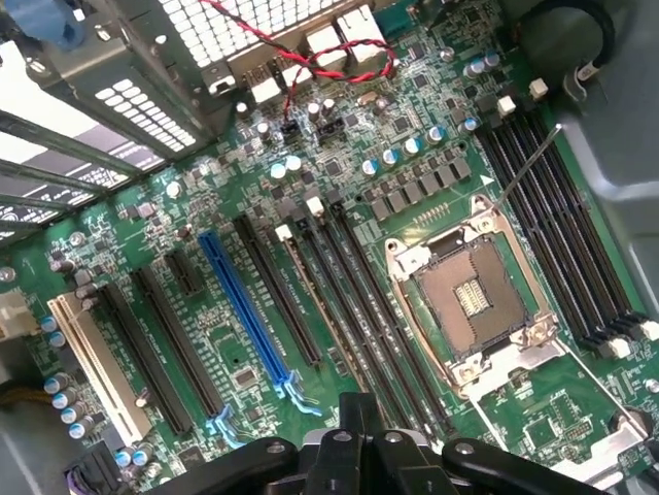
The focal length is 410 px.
sensor-to-spot at 341,120 distance - 217 millimetres
sensor-to-spot at 31,218 distance - 223 millimetres
dist the spot at 31,218 to the spot at 341,120 - 180 millimetres
the spot at 504,46 range from camera - 232 millimetres
distance from camera to the spot at 541,415 - 240 millimetres
